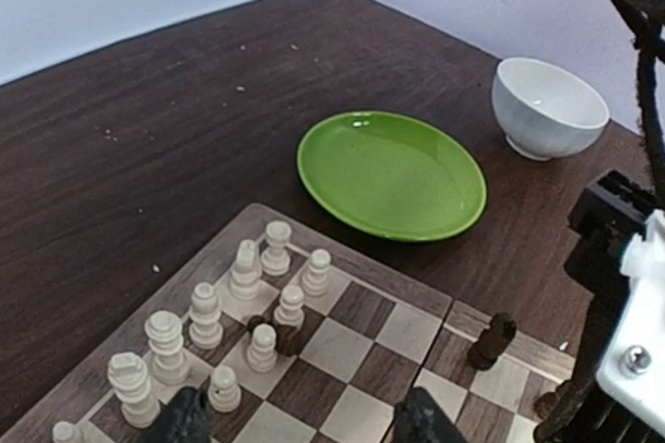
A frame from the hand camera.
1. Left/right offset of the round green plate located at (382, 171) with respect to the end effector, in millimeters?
right: 63 mm
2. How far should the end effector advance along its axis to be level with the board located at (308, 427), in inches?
roughly 3.1 in
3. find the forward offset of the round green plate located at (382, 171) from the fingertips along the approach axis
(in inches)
roughly 11.6 in
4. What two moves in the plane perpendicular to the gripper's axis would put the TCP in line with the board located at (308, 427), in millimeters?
right: 3 mm / down: 120 mm
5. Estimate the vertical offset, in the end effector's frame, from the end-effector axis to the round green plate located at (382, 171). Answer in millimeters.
down: 94 mm
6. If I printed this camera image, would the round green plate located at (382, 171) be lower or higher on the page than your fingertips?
higher
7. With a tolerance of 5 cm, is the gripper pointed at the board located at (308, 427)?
no
